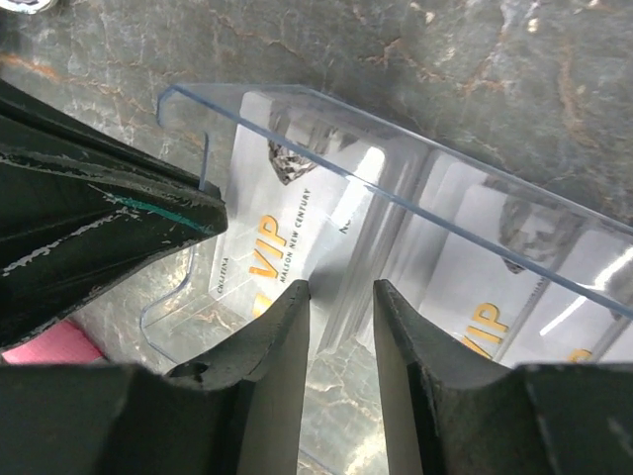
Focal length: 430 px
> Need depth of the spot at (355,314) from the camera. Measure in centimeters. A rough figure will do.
Somewhere near 17 cm.
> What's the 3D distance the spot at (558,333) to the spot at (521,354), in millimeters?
I get 14 mm.
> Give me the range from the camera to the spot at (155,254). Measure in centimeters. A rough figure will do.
Depth: 15 cm.
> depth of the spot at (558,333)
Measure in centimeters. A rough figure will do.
It's roughly 13 cm from the lens.
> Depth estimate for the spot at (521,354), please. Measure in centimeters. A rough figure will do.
The depth is 14 cm.
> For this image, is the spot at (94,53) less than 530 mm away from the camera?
Yes
